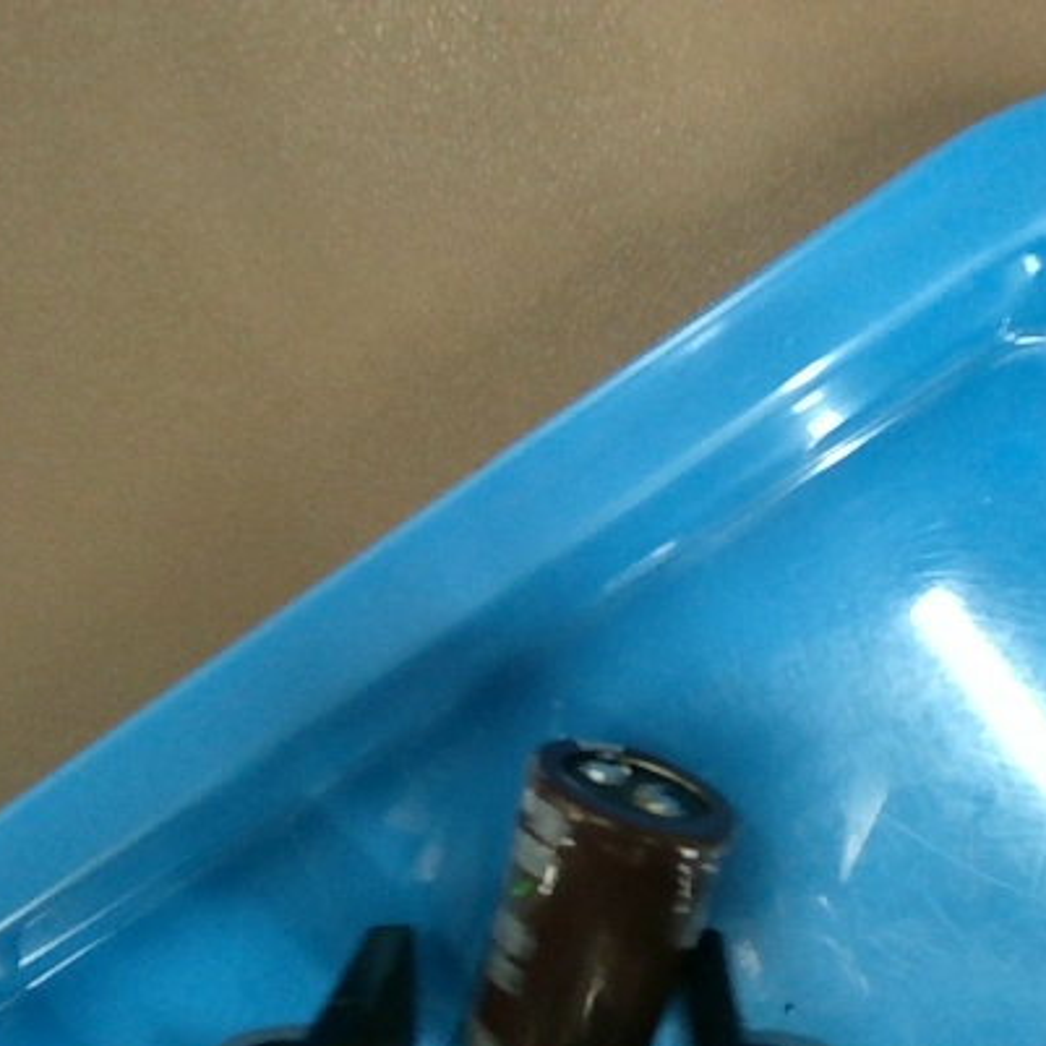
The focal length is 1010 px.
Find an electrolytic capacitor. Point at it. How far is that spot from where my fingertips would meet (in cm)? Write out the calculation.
Where the fingertips would meet: at (542, 1019), depth ≈ 16.4 cm
Electrolytic capacitor: at (577, 979), depth ≈ 12.7 cm
Ahead = object depth − fingertip depth = 12.7 − 16.4 = -3.7 cm
Right of the fingertips ≈ 0.7 cm
Down from the fingertips ≈ -1.9 cm
Distance = √(ahead² + right² + down²) = √((-3.7)² + 0.7² + (-1.9)²) = 4.2 cm
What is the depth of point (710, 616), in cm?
14.7
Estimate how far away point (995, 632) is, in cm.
14.6
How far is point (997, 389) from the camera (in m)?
0.139
